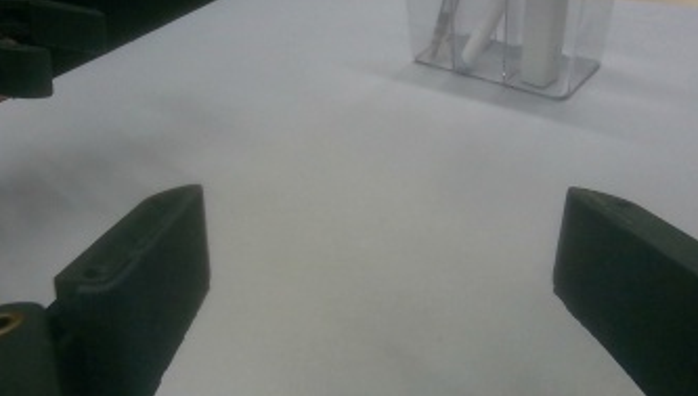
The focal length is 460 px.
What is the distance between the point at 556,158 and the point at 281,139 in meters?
0.176

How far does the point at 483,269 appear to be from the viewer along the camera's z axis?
0.213 m

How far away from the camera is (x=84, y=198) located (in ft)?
1.004

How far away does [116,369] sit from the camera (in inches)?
2.55

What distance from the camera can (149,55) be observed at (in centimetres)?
47.3

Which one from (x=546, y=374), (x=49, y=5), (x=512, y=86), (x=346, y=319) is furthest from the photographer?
(x=512, y=86)

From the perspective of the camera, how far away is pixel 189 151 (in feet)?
1.071

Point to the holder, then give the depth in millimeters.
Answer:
(508, 7), 277 millimeters

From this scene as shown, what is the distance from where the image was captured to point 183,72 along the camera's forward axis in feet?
1.403

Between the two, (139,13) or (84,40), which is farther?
(139,13)

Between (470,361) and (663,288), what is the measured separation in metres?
0.123

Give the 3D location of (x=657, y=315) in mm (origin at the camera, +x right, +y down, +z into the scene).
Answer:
(48, 18, 72)

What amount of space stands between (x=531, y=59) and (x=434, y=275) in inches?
6.44

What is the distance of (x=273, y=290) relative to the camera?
0.224 metres

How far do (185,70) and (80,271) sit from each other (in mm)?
407

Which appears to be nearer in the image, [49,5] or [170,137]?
[49,5]

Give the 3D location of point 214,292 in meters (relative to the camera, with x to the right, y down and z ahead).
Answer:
(-0.067, 0.047, 0.229)

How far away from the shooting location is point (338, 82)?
0.363 metres
